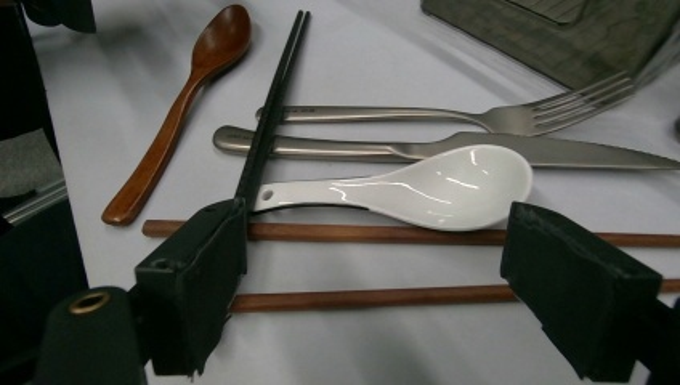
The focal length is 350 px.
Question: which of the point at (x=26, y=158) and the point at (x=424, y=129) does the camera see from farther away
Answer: The point at (x=26, y=158)

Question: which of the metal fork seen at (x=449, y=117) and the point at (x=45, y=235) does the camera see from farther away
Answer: The point at (x=45, y=235)

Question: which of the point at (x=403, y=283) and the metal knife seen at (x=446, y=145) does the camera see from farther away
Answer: The metal knife seen at (x=446, y=145)

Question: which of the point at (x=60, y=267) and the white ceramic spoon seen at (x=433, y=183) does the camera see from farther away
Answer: The point at (x=60, y=267)

